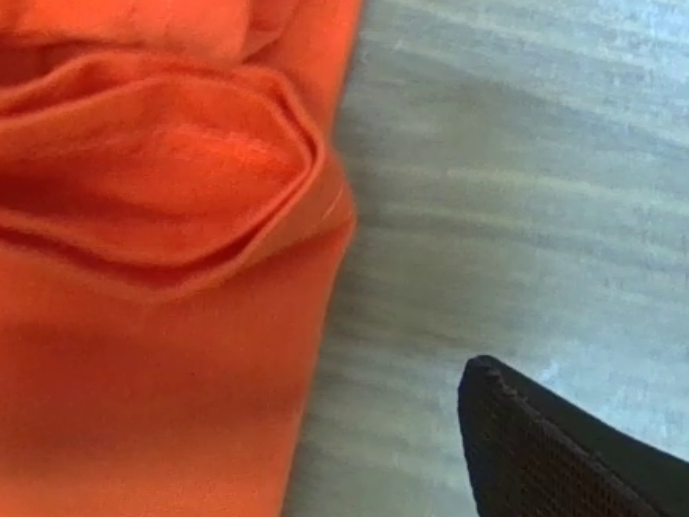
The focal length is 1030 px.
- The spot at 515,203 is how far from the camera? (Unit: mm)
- 183 millimetres.
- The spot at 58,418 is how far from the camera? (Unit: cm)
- 18.3 centimetres.
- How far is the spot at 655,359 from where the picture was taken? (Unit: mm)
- 190 millimetres.
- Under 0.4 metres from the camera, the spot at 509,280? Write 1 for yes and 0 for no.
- 1
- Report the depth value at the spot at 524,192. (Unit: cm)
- 18.2 centimetres.
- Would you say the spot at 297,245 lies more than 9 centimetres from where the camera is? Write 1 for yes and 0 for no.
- 1
